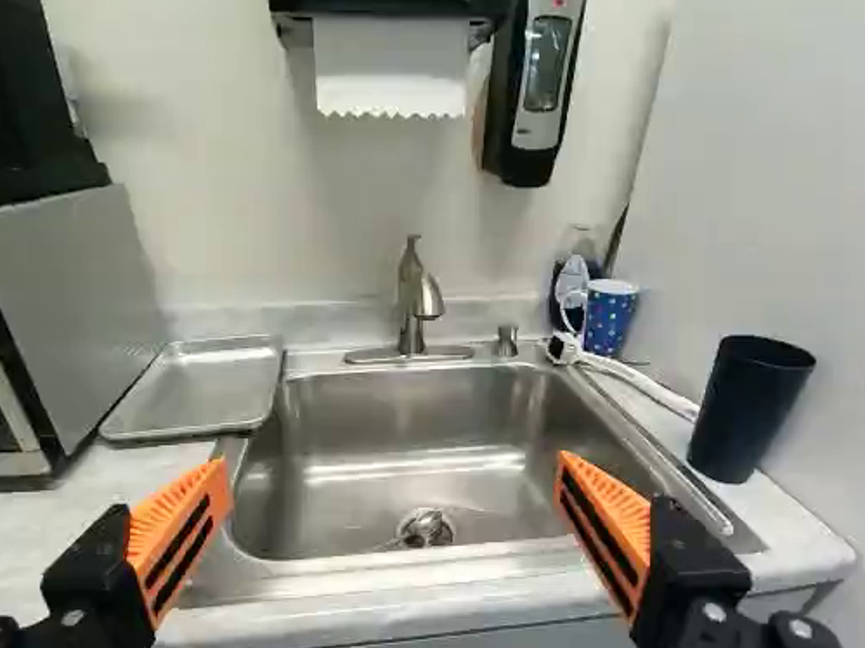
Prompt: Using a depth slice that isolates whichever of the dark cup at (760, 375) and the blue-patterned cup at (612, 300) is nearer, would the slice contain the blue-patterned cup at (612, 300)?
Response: No.

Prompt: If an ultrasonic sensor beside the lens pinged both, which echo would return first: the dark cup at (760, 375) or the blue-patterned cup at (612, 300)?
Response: The dark cup.

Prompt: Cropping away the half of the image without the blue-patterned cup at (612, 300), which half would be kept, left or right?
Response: Right.

